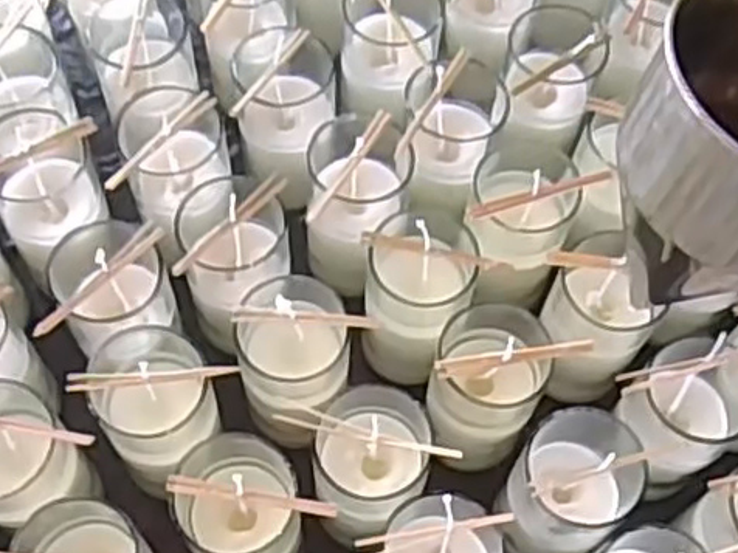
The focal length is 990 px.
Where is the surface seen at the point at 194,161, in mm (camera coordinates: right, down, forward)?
(-113, -74, 646)

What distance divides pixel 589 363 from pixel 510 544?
0.406 ft

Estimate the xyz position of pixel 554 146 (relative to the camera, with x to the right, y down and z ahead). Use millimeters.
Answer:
(125, -87, 676)

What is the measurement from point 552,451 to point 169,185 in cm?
29.9

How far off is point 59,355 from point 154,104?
7.20 inches

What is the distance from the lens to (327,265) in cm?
68.1

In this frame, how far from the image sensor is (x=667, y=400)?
1.945ft

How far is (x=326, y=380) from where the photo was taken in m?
0.582

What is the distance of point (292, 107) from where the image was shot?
2.281 ft

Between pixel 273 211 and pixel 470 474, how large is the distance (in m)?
0.210

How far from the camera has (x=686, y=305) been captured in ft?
2.077

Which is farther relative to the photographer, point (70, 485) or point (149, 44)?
point (149, 44)

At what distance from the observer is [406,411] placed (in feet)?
1.799

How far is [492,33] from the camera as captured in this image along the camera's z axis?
0.725 meters

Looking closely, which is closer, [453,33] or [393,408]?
[393,408]

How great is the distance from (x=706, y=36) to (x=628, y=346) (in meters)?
0.229

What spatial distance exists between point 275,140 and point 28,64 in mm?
178

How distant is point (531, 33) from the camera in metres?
0.767

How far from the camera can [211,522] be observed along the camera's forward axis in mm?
545

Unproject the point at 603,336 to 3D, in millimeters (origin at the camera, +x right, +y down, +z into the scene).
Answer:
(145, 38, 609)
